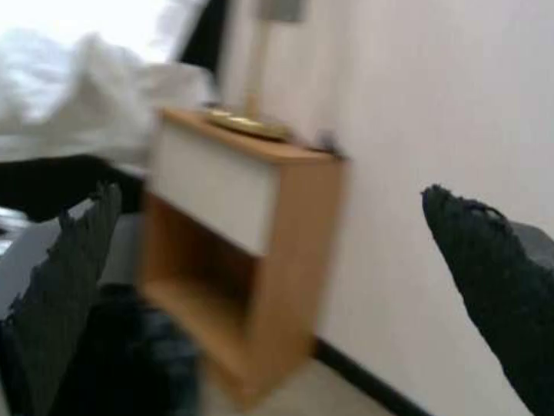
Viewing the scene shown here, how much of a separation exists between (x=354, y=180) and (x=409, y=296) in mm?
251

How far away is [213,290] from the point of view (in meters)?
1.077

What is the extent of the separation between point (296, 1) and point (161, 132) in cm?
48.8

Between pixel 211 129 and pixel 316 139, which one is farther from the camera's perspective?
pixel 316 139

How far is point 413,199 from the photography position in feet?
2.992

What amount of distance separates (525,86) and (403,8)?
0.291 metres

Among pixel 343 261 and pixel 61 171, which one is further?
pixel 343 261

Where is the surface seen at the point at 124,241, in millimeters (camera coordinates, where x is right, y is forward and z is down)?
(-416, 992, 68)

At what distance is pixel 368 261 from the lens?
97.4 centimetres

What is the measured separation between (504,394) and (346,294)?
36.4cm

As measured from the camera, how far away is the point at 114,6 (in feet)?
3.261

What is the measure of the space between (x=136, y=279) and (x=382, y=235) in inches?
26.65

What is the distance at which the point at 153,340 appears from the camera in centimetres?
47.2

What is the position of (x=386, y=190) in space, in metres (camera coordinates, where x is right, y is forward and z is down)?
(0.268, 0.946, -0.032)

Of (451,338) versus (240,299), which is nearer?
(451,338)

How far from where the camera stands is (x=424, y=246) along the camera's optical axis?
2.958ft

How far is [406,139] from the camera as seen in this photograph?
920 millimetres

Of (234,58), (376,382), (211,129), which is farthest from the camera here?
(234,58)

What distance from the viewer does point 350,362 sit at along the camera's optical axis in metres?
1.002

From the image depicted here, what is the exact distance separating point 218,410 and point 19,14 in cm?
70.3

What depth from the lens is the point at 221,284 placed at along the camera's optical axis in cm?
111.6

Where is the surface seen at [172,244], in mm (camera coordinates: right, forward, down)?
(-298, 1045, 79)

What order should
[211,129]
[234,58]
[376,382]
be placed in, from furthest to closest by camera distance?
1. [234,58]
2. [376,382]
3. [211,129]
